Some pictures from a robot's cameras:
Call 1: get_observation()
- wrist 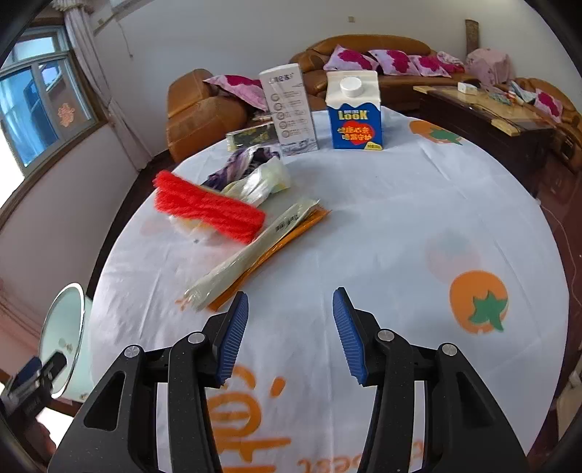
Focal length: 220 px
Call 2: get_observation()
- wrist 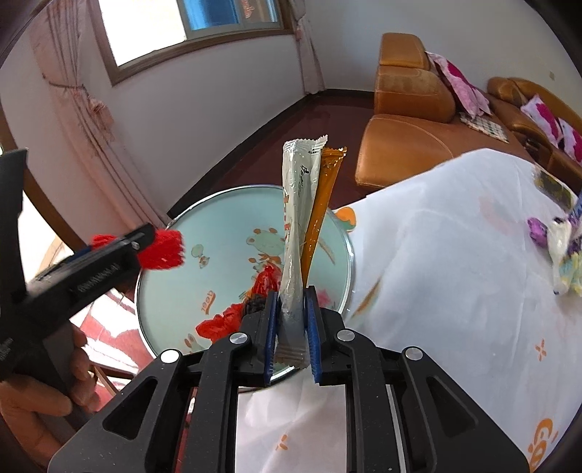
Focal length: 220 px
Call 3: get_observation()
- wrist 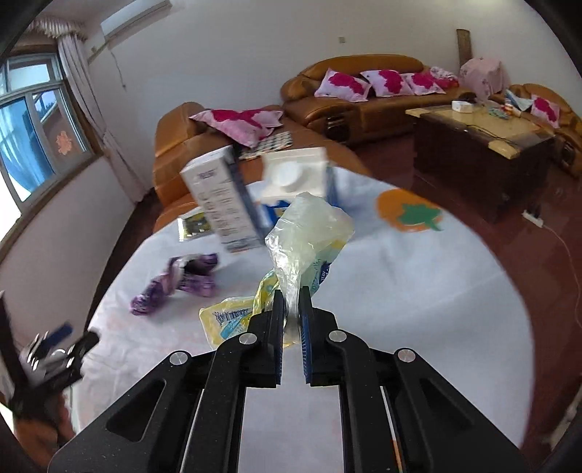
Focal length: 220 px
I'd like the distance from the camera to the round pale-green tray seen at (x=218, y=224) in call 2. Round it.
Roughly 11 in.

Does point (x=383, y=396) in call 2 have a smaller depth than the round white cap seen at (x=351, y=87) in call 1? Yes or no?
Yes.

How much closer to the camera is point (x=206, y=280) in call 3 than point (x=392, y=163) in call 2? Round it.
17 in.

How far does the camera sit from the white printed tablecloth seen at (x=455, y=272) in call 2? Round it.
Roughly 5 in.

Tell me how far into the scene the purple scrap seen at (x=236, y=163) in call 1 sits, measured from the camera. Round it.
Roughly 10 in.

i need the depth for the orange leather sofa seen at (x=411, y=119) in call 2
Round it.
Roughly 31 in.

